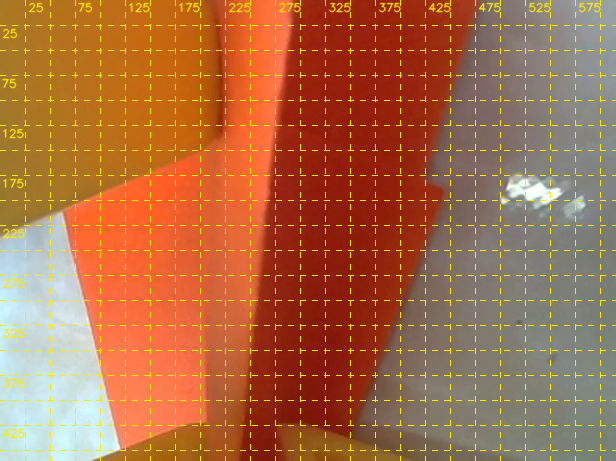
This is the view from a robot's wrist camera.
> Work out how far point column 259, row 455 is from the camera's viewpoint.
About 8.6 cm.
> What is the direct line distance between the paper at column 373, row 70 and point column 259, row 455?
5.4 cm or so.
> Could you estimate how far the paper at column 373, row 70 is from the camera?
About 8.1 cm from the camera.
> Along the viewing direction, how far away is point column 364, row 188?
Roughly 8.3 cm from the viewpoint.
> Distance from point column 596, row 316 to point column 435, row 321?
Best guess: 1.9 cm.
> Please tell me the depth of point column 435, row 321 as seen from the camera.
Around 8.3 cm.
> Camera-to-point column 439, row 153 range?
Close to 8.2 cm.
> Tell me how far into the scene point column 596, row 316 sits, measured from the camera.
Roughly 7.4 cm from the viewpoint.
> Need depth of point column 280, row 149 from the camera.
About 8.6 cm.
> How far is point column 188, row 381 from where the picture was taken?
Depth: 10.3 cm.
